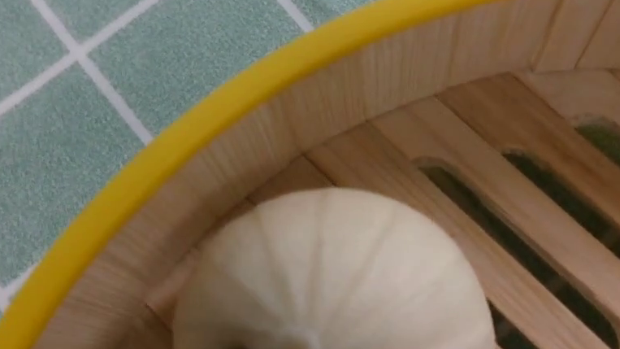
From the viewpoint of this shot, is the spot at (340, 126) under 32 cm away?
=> Yes
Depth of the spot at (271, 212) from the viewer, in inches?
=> Somewhere near 4.4 in.
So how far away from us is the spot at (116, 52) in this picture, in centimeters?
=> Estimated at 18.8 cm.
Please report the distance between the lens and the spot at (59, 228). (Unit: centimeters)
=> Somewhere near 17.3 cm.
